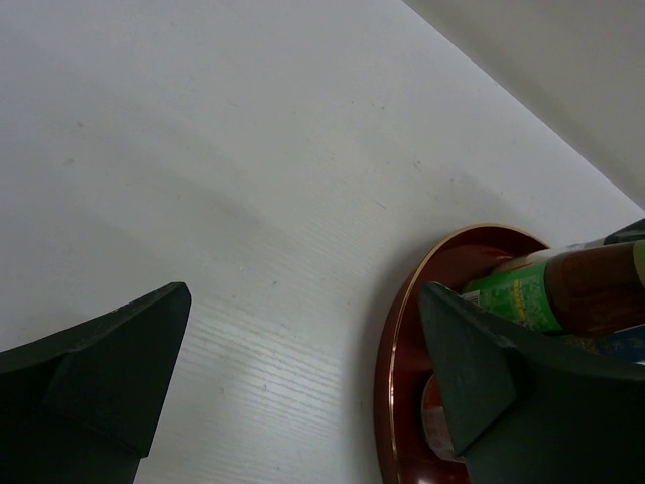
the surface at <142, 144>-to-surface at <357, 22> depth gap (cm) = 15
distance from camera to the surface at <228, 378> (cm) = 21
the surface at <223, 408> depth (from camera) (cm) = 20
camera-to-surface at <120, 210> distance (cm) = 21
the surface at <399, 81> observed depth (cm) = 38
